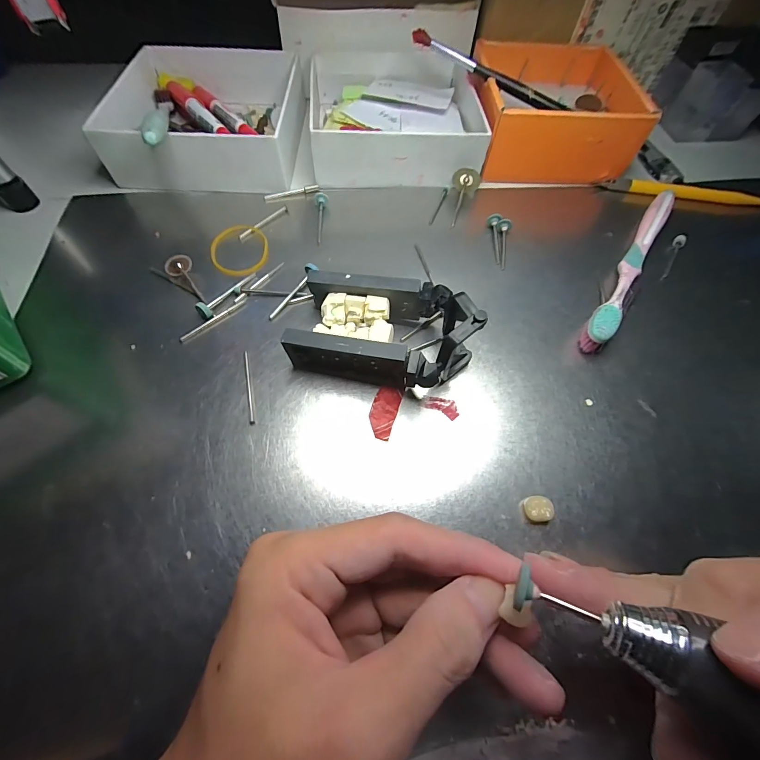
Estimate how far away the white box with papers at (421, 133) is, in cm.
29.7
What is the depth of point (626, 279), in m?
0.229
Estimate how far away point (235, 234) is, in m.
0.238
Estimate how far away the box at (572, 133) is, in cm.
29.5
